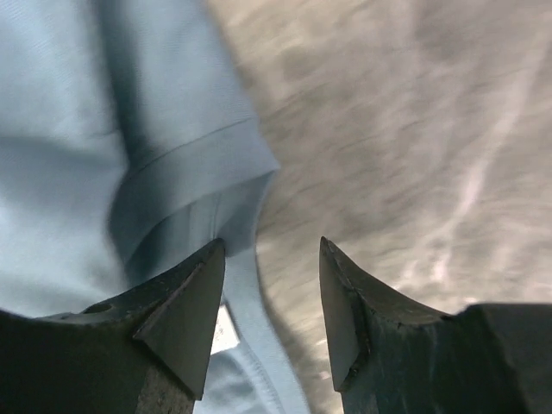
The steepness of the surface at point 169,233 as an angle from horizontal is 4°.
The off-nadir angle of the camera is 27°.
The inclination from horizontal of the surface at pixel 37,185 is 25°.
